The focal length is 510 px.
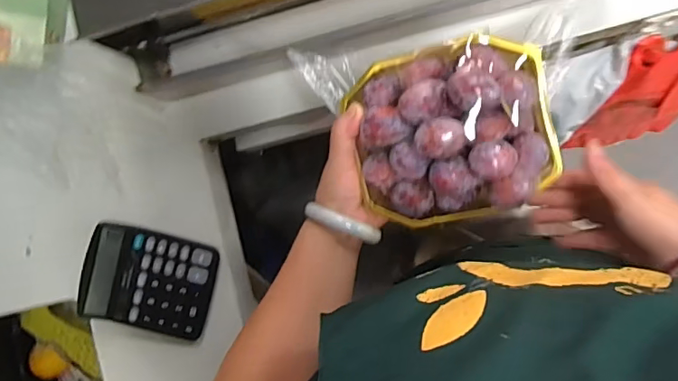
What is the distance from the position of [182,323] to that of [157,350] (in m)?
0.06

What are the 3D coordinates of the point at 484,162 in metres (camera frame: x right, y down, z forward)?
(0.107, -0.020, 0.370)

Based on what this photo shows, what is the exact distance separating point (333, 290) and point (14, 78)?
48.5 cm

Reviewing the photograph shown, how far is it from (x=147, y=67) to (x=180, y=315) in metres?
0.29

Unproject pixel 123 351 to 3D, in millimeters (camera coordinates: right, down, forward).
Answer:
(-270, 202, 632)

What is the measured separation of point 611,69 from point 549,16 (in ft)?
0.73

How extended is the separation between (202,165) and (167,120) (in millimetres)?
68

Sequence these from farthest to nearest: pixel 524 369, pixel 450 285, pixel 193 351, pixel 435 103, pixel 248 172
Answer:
pixel 248 172 > pixel 193 351 > pixel 435 103 > pixel 450 285 > pixel 524 369

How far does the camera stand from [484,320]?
0.878 ft

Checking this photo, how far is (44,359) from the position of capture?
995 millimetres

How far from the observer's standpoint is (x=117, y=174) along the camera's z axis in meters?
0.64

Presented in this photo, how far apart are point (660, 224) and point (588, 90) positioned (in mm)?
305

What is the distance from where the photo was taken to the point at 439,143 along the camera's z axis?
0.37m

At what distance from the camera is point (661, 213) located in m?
0.39

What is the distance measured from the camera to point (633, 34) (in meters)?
0.58

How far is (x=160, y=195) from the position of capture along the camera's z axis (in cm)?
62.1

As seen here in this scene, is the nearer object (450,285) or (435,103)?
(450,285)

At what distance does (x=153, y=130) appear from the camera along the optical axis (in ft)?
2.01

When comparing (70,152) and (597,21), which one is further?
(70,152)

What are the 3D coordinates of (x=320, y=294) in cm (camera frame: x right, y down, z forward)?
(-1.6, 9.0, 43.5)

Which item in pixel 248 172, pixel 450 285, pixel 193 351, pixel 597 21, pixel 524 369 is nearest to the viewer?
pixel 524 369

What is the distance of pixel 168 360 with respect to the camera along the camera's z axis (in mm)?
625

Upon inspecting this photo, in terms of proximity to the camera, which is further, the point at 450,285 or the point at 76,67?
the point at 76,67
